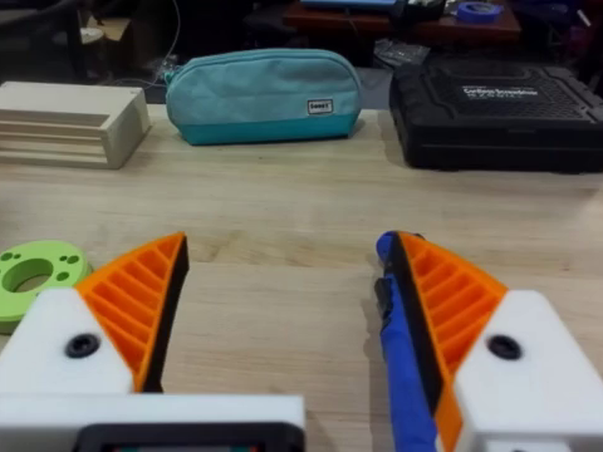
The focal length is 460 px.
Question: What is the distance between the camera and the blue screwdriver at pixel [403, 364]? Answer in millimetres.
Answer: 282 millimetres

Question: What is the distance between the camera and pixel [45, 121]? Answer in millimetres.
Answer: 517 millimetres

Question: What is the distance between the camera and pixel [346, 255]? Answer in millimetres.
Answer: 414 millimetres

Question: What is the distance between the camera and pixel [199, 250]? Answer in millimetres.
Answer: 415 millimetres

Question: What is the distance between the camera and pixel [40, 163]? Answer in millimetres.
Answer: 519 millimetres

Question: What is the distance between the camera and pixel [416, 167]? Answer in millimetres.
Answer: 527 millimetres

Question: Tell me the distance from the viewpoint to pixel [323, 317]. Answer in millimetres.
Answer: 360 millimetres

